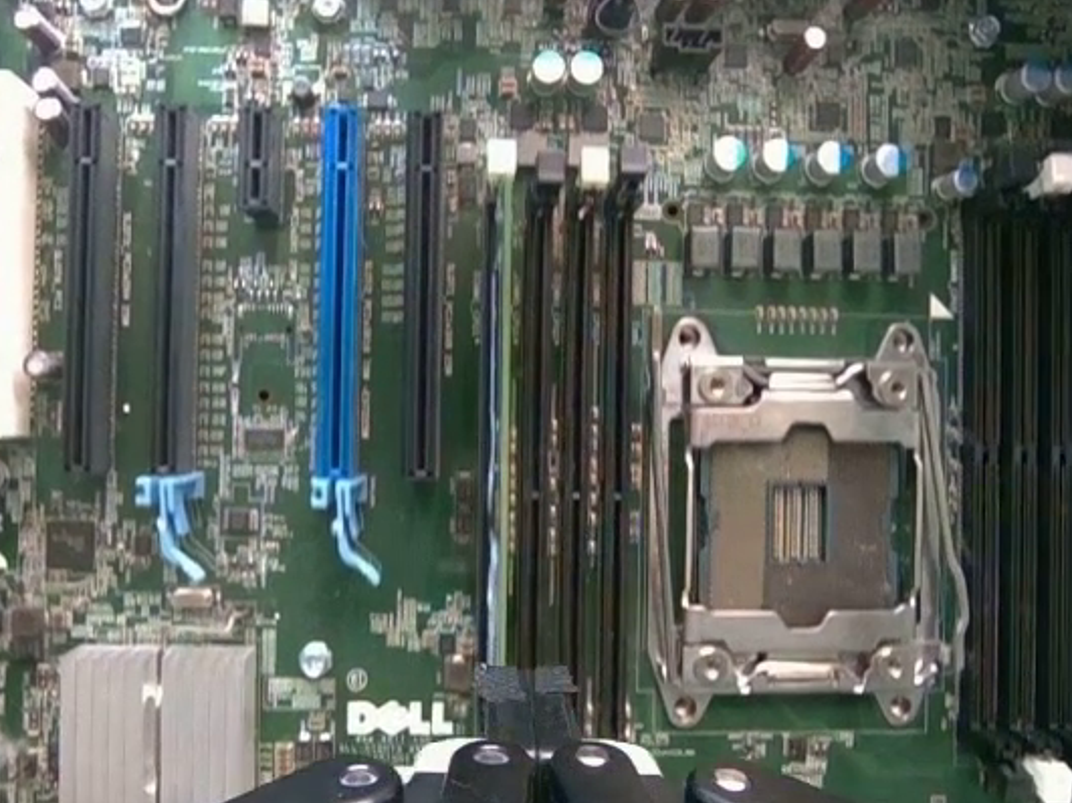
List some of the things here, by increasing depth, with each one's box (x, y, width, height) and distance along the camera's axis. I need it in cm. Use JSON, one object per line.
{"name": "blue expansion slot", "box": [309, 103, 71, 482], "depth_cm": 18.9}
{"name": "cylindrical capacitor", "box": [12, 4, 53, 55], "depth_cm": 18.9}
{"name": "black expansion slot", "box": [153, 107, 51, 365], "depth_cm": 19.3}
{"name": "black expansion slot", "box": [63, 103, 56, 371], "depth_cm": 19.4}
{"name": "cylindrical capacitor", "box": [783, 24, 45, 51], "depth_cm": 19.6}
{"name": "cylindrical capacitor", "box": [567, 50, 39, 47], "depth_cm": 19.7}
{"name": "cylindrical capacitor", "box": [529, 50, 38, 47], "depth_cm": 19.7}
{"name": "black expansion slot", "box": [402, 113, 42, 367], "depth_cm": 19.8}
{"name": "cylindrical capacitor", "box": [705, 135, 42, 49], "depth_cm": 19.9}
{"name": "cylindrical capacitor", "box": [803, 139, 45, 49], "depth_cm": 19.9}
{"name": "cylindrical capacitor", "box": [860, 143, 44, 47], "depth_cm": 20.0}
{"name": "cylindrical capacitor", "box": [995, 63, 57, 42], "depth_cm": 20.2}

